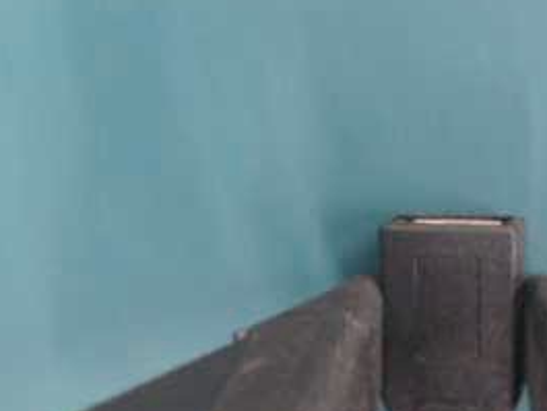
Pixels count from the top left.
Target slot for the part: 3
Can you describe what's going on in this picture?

A dark, rectangular connector that looks like a USB plug sits between two dark gripper fingers at the lower right. Behind it is a plain, slightly blurry blue-green surface.

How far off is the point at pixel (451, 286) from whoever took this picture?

0.156 metres

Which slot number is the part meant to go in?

The part should go in slot 3.

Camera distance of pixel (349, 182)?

0.160 metres

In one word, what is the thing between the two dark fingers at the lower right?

Connector

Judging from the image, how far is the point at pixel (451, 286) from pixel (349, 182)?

0.018 metres

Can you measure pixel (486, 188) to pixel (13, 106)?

0.060 metres

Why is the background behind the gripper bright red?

It's blue-green, not red.

